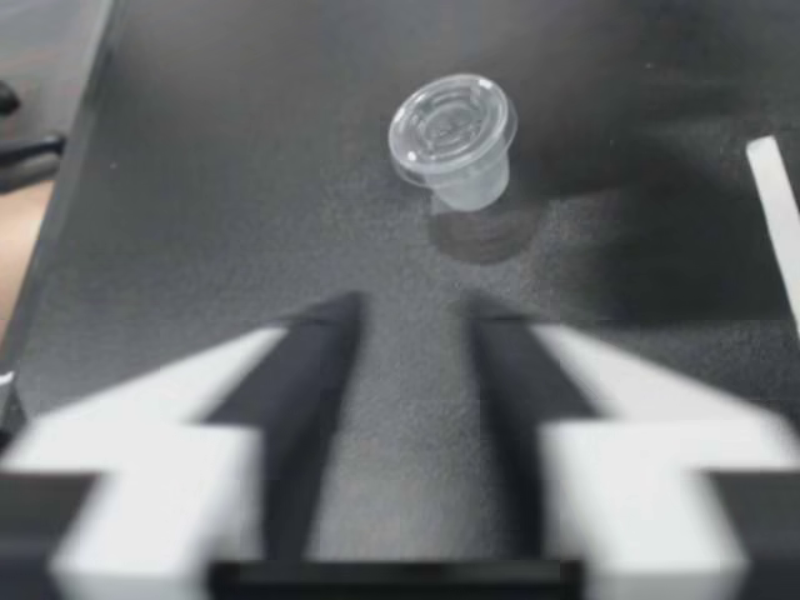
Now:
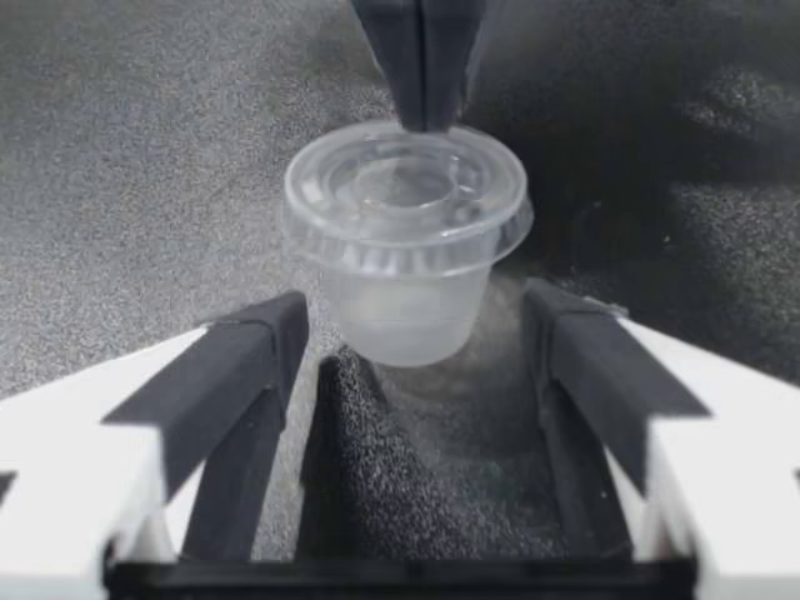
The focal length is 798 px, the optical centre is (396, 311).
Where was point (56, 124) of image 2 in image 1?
[257, 150]
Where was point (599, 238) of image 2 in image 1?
[572, 153]
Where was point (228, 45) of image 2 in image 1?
[355, 95]
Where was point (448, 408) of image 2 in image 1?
[491, 246]
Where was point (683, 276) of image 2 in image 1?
[619, 163]
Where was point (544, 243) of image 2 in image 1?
[541, 161]
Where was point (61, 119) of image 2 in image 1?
[260, 147]
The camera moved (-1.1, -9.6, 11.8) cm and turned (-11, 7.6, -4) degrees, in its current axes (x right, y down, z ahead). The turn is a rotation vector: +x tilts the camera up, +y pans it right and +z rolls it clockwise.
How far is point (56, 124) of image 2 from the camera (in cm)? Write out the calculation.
In image 1: (257, 150)
Lens distortion: small
Corrected for the turn = (257, 150) rotated by (11, -7.6, 4) degrees = (150, -41)
Shift in y = -41 - 124 = -165 px
Pixels from centre = -41 - 311 = -352 px
Depth = (focal length * move down - pixels from centre * move ahead) / shift = (798 * (-9.6) - (-352) * 11.8) / (-165) = (-7660.8 - (-4153.6)) / (-165) = -3507.2 / (-165) = 21.3 cm
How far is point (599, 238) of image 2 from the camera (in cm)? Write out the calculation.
In image 1: (572, 153)
Lens distortion: small
Corrected for the turn = (572, 153) rotated by (11, -7.6, 4) degrees = (486, 0)
Shift in y = 0 - 238 = -238 px
Pixels from centre = 0 - 311 = -311 px
Depth = (focal length * move down - pixels from centre * move ahead) / shift = (798 * (-9.6) - (-311) * 11.8) / (-238) = (-7660.8 - (-3669.8)) / (-238) = -3991 / (-238) = 16.8 cm
